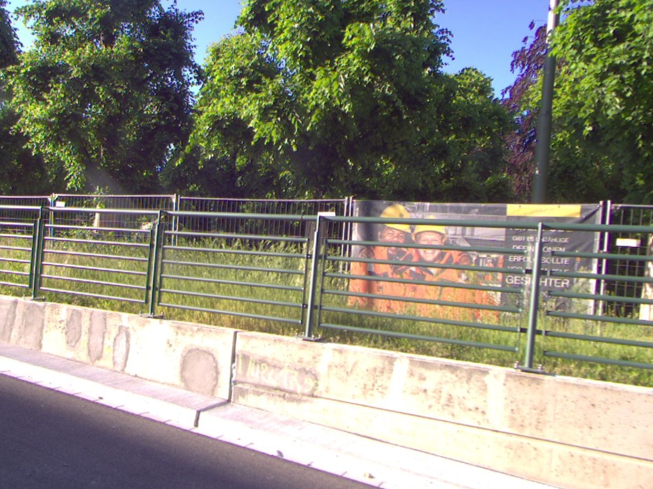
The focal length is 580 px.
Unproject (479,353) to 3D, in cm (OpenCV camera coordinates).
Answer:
(154, 109, 623)

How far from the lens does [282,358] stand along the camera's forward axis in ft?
18.9

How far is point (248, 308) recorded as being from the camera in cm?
699

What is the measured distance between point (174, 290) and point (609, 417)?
4.71 metres

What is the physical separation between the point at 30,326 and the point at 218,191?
16.1 metres

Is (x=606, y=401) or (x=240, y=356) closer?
(x=606, y=401)

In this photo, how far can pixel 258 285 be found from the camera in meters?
7.04

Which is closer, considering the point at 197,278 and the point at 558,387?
the point at 558,387

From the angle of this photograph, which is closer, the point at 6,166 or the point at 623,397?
the point at 623,397

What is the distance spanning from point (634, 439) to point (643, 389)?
32.1 inches

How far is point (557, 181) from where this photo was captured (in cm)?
1748

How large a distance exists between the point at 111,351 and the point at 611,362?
526 centimetres

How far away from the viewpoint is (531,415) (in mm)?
4961

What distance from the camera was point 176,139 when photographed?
16347mm

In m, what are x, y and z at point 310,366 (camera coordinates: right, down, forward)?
(-0.16, 1.14, 5.65)

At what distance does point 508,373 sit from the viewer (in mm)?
5073

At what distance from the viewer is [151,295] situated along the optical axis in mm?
6853

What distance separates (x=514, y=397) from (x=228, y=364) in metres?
2.71

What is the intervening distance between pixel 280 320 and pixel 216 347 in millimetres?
750

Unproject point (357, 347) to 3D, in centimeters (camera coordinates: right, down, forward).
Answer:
(29, 97, 580)

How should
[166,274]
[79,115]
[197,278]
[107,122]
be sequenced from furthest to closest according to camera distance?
[107,122], [79,115], [166,274], [197,278]

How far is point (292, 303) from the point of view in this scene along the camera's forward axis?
7094mm

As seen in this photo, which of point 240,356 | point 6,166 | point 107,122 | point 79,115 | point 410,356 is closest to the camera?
point 410,356
